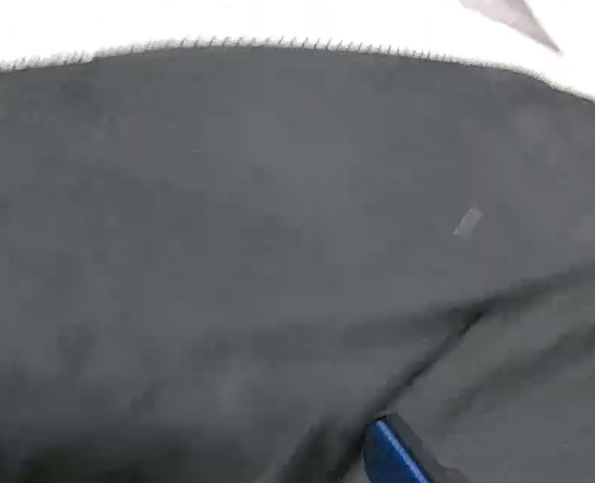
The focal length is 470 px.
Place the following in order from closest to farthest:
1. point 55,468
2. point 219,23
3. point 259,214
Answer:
point 55,468
point 259,214
point 219,23

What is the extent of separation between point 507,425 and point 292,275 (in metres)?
0.119

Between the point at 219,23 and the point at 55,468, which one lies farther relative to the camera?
the point at 219,23

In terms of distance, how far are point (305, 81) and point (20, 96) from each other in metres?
0.179

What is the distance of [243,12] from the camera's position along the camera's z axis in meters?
0.388

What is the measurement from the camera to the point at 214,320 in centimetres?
17.7

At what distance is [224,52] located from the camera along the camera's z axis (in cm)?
31.3

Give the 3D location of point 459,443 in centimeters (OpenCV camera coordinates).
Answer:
(7.0, 7.7, 17.2)

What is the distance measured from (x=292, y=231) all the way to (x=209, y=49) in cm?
17.2

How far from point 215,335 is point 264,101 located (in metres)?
0.160

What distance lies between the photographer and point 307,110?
279 mm

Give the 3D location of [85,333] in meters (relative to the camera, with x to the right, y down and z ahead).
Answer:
(-0.076, 0.033, 0.157)

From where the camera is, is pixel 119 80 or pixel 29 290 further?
pixel 119 80

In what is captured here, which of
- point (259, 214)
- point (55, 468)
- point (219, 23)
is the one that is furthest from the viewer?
point (219, 23)

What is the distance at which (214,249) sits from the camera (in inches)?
7.88

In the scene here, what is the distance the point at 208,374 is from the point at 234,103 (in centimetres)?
16.8

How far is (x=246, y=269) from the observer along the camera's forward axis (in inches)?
7.80

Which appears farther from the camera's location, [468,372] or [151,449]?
[468,372]

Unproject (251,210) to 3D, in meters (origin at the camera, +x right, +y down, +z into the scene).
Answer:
(-0.022, -0.014, 0.220)

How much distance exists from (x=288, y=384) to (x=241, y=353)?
2.1 cm

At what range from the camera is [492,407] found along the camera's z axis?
188 millimetres

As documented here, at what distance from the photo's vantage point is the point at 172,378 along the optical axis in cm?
15.6

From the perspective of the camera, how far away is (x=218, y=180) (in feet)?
0.743
